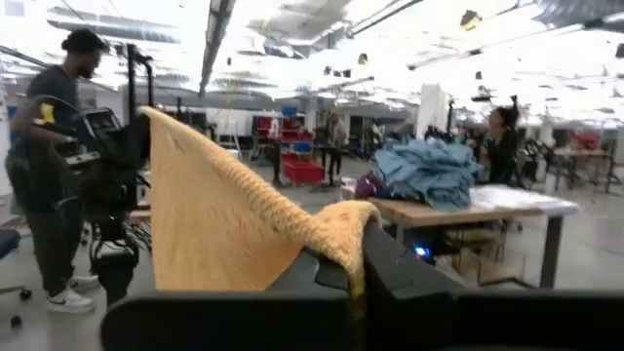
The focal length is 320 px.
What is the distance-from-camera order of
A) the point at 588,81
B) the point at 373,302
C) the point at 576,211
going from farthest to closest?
the point at 588,81 → the point at 576,211 → the point at 373,302

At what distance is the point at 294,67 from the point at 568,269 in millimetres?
4952

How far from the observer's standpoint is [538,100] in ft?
17.40

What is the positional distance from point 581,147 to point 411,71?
3081 mm

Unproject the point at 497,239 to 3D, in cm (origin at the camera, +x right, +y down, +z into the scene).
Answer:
(145.4, 50.4, 244.0)

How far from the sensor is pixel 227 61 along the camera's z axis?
5731 mm

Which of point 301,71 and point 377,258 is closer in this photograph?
point 377,258

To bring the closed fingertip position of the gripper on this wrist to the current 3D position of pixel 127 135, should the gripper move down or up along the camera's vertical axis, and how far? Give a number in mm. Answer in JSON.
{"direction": "up", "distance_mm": 74}

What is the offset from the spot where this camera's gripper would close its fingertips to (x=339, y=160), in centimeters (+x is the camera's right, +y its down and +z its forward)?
(52.0, -28.0, 571.4)

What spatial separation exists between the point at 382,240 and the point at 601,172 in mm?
7057

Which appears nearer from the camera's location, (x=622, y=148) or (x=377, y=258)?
(x=377, y=258)

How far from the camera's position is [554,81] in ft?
17.06

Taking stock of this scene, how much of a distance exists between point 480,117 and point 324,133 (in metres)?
2.61

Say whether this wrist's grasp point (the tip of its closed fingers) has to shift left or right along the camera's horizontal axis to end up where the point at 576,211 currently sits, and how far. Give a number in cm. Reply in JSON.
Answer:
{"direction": "right", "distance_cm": 169.2}

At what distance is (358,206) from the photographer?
0.330ft

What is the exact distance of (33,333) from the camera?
2101 mm

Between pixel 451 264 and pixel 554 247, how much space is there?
0.65m

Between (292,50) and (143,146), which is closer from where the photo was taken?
(143,146)

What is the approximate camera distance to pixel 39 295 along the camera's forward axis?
8.228ft

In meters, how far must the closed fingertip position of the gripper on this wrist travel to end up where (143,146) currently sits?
0.42

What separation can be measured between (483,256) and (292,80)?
457.2 centimetres

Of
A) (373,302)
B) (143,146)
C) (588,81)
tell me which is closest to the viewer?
(373,302)

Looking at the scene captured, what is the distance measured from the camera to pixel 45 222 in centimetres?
191.3

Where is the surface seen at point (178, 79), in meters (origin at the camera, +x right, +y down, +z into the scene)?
(-2.278, -1.643, 5.433)

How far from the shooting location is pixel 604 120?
17.034 feet

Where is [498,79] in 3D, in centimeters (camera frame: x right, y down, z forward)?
(317.2, -160.6, 529.2)

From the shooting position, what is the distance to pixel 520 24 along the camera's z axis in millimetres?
4116
